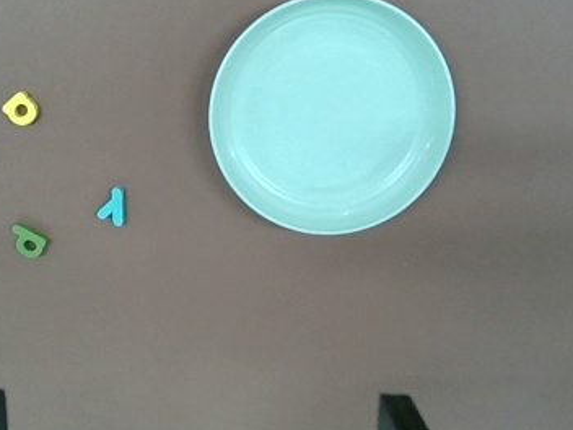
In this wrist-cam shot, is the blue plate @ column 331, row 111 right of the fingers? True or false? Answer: True
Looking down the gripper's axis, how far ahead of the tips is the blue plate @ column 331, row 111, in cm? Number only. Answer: 37.5
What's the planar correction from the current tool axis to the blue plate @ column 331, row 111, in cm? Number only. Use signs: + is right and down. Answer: [9.1, -7.3]
